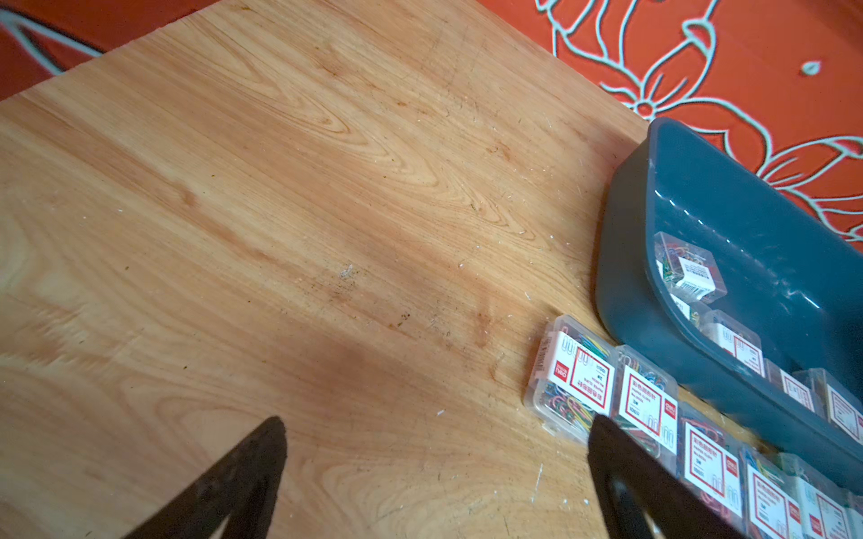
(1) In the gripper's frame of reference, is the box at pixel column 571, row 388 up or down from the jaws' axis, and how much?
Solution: 2.8 inches down
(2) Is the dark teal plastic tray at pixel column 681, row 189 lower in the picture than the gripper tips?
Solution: no
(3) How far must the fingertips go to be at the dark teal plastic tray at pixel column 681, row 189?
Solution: about 16.0 inches
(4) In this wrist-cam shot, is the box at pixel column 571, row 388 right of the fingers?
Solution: yes
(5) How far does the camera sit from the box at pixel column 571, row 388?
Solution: about 7.7 inches
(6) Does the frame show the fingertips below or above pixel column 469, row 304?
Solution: below
